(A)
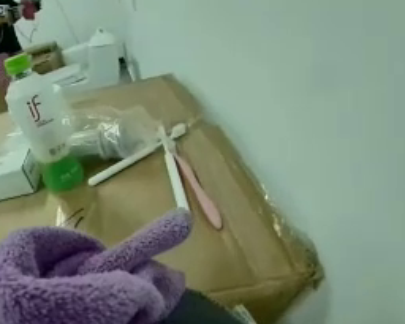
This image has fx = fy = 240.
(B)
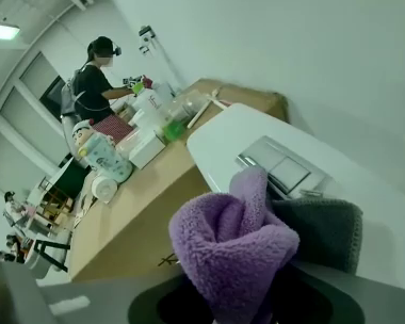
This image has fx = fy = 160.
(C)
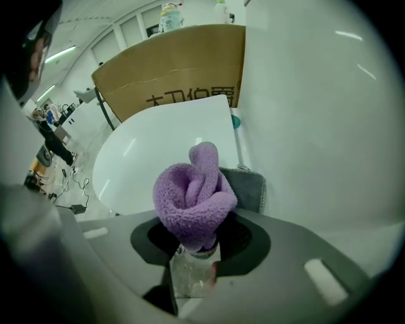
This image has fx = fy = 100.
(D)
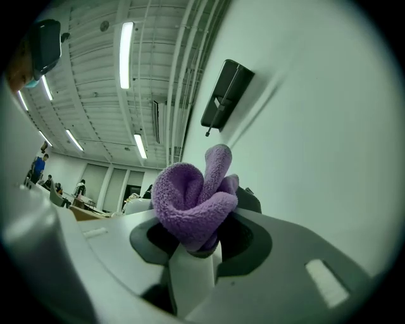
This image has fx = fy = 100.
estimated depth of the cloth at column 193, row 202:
8.5 centimeters
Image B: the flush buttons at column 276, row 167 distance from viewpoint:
13.0 centimeters
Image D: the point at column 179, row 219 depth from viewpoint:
6.3 centimeters
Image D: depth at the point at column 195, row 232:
6.4 centimeters
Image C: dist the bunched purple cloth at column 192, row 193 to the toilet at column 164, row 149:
17.6 centimeters
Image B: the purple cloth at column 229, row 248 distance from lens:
5.8 centimeters
